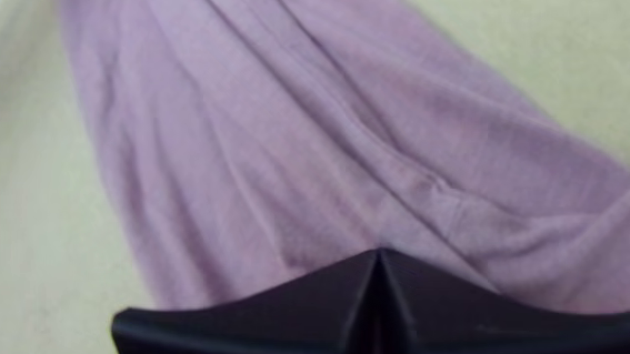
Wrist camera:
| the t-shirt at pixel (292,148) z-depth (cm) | 12.1 |
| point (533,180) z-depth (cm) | 9.7 |
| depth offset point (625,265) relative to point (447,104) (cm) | -3.2 |
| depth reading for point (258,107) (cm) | 13.0 |
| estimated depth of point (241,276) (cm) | 12.1 |
